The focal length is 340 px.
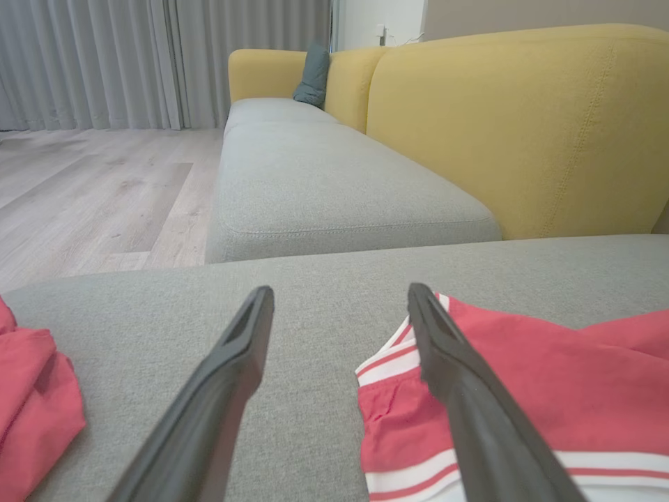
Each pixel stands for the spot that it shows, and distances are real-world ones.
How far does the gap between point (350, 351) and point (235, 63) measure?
9.133 ft

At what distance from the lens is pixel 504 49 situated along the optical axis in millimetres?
746

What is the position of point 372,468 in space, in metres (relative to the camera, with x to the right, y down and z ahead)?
(0.020, 0.112, 0.168)

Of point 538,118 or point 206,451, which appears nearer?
point 206,451

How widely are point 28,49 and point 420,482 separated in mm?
4174

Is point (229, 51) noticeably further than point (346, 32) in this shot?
Yes

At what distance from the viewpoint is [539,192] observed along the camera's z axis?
2.106 feet

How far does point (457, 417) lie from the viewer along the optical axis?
71mm

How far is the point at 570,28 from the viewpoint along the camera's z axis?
2.041ft

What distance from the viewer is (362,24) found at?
247.2cm

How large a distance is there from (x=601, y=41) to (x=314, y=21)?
3.345 meters

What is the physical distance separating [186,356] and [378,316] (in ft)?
0.515

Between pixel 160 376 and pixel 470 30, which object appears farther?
pixel 470 30

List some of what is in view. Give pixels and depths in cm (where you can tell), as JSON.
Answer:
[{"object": "pale wood floor", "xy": [32, 202], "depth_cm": 151.3}, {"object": "long sofa", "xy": [282, 111]}, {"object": "teal cushion", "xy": [312, 82], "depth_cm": 226.9}, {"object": "yellow backrest", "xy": [534, 132], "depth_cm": 63.8}]

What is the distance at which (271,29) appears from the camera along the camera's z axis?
10.587 feet

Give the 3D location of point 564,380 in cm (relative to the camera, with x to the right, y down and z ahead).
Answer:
(13.2, 7.4, 18.7)

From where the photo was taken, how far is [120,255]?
1.135 m

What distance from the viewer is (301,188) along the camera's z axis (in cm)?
66.1
